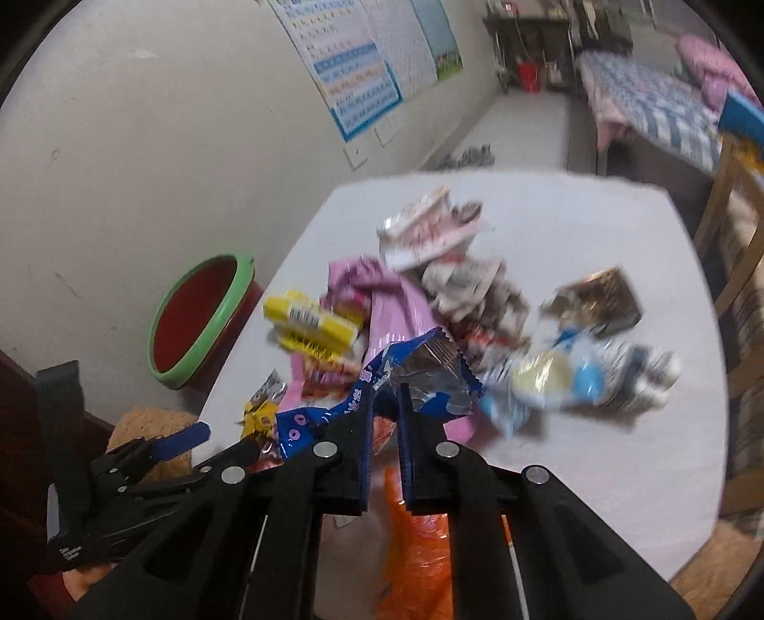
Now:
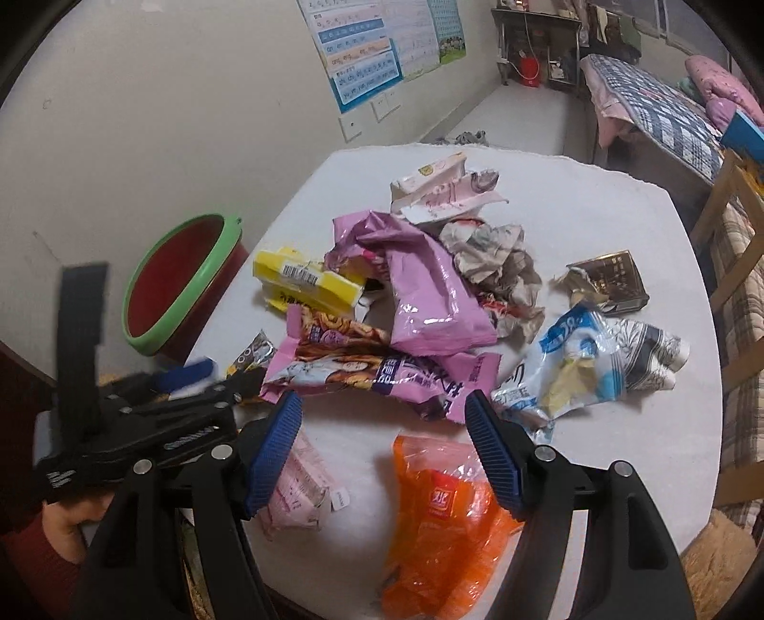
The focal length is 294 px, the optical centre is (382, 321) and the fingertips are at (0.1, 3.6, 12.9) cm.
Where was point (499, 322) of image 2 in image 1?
[485, 354]
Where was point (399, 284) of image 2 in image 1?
[377, 330]
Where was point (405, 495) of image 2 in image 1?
[395, 520]
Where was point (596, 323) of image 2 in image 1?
[582, 348]
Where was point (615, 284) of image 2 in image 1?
[604, 304]
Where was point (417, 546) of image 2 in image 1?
[407, 566]
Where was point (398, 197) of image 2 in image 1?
[383, 241]
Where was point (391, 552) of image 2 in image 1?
[385, 570]
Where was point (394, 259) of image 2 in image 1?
[376, 304]
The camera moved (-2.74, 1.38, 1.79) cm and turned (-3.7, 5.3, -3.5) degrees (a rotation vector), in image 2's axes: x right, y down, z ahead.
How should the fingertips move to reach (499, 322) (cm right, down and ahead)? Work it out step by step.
Match in image 1: (485, 354)
Lens distortion: small
Corrected for the turn = (485, 354) rotated by (3.7, -5.3, 3.5) degrees = (453, 339)
Shift in x = 453 - 499 = -46 px
Pixels from centre = 453 - 382 = 71 px
Depth = (focal length · move right - pixels from centre · move ahead) / shift = (294 · (-2.74) - 71 · 1.79) / (-46) = (-805.56 - 127.09) / (-46) = -932.65 / (-46) = 20.3 cm
Right of the camera ≈ 8.5 cm
Down from the camera ≈ 0.1 cm
Offset = (right, down, depth) - fingertips = (8.5, 0.1, 20.3) - (0.1, 3.6, 12.9) = (8.4, -3.5, 7.4) cm
Would closing now pinch that exact spot? no
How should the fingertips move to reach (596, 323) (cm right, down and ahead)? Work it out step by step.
Match in image 1: (582, 348)
Lens distortion: too large to triangulate
Estimated depth ≈ 14.7 cm
Right of the camera ≈ 13.3 cm
Down from the camera ≈ 0.1 cm
Offset = (right, down, depth) - fingertips = (13.3, 0.1, 14.7) - (0.1, 3.6, 12.9) = (13.2, -3.5, 1.8) cm
Would closing now pinch that exact spot? no
